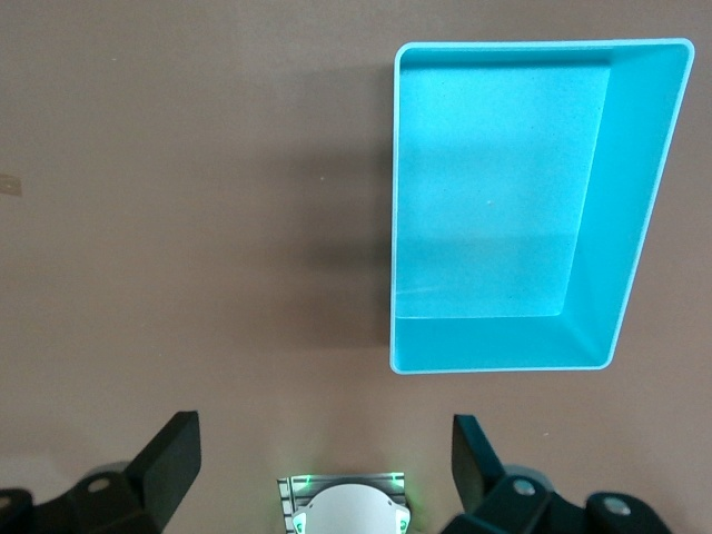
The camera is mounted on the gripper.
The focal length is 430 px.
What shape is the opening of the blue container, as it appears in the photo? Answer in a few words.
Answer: Four-sided with rounded corners, narrower at the bottom
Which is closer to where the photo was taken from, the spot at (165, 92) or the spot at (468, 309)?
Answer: The spot at (165, 92).
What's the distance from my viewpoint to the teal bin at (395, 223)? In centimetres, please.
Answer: ~39.9 cm.
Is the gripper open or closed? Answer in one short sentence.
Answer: The gripper is open, with its two black fingers spread wide apart.
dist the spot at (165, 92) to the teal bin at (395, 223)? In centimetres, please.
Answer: ~27.4 cm.
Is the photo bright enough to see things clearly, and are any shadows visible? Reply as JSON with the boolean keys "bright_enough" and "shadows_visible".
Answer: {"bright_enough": true, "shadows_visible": true}
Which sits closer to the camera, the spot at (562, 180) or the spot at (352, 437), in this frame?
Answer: The spot at (562, 180).
